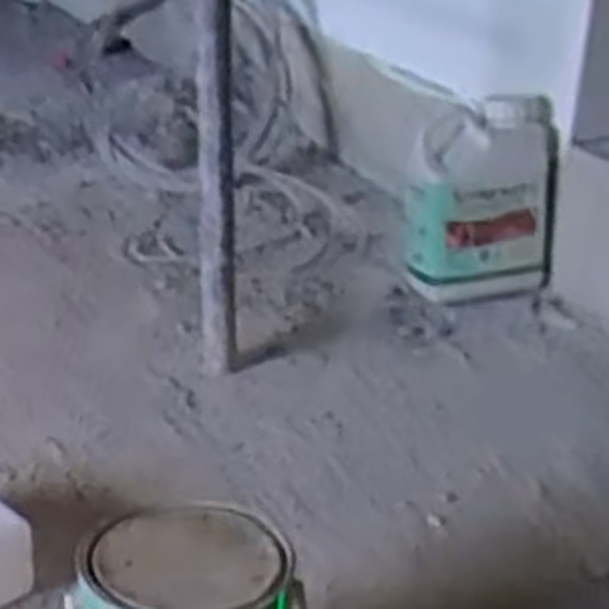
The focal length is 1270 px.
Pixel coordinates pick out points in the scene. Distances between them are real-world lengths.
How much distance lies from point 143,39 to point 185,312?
1270 mm

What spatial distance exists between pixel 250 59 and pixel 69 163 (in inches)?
19.47

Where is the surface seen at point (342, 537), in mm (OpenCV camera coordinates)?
(41, 251, 1358)

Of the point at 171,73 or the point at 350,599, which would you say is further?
the point at 171,73

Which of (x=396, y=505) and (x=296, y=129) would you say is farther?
(x=296, y=129)

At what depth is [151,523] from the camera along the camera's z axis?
1.009m

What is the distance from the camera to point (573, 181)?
1.961 m

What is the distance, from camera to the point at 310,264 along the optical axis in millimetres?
2099

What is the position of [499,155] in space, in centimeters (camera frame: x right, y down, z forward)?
(30.6, -23.2, 205.3)

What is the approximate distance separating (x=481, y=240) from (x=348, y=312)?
9.28 inches

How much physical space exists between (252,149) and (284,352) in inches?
42.59

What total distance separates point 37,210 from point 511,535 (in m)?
1.101

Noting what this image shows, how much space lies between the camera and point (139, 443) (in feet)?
4.844

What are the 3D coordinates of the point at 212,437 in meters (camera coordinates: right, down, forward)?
(-0.112, 0.160, 1.533)

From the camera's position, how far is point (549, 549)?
1.363 metres

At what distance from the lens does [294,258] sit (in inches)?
83.51

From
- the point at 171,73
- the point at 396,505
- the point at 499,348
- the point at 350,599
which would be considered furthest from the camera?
the point at 171,73

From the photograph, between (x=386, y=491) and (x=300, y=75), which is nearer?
(x=386, y=491)

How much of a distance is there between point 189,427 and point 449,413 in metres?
0.330

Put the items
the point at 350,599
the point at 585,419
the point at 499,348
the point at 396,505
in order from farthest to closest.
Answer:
the point at 499,348 > the point at 585,419 > the point at 396,505 > the point at 350,599

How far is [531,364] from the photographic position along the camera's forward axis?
175.9 cm

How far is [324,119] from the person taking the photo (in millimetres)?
2582

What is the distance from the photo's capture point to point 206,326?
1.701m
